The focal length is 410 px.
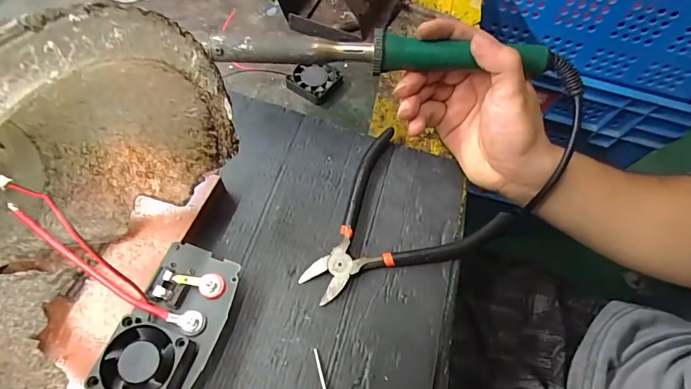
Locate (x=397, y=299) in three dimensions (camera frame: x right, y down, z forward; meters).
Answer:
(0.037, 0.075, 0.289)

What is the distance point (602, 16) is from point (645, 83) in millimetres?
138

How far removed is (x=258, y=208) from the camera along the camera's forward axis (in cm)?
31.3

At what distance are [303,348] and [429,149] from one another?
195mm

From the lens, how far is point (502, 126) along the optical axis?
290 mm

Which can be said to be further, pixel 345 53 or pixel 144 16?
pixel 345 53

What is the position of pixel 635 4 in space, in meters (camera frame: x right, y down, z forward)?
(0.357, -0.233, 0.499)

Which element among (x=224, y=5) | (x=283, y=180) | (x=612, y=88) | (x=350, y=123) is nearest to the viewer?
(x=283, y=180)

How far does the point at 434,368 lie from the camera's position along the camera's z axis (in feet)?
0.889

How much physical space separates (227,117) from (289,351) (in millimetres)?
156

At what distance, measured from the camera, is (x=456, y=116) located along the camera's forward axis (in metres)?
0.337

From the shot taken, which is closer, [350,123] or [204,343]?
[204,343]

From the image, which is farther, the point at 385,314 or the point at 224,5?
the point at 224,5

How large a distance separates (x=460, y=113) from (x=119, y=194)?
262 millimetres

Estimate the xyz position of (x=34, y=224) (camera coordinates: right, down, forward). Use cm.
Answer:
(-19.1, 1.9, 25.0)

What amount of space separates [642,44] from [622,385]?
17.78 inches

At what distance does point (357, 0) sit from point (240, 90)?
132 millimetres

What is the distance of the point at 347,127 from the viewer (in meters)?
0.360

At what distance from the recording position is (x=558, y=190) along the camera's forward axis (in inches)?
12.81

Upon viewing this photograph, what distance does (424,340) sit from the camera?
0.905 feet

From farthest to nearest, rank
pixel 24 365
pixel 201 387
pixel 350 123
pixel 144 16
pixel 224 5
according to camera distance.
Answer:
1. pixel 224 5
2. pixel 350 123
3. pixel 201 387
4. pixel 24 365
5. pixel 144 16

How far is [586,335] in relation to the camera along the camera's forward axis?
370 millimetres

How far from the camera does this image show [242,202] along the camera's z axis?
0.314m
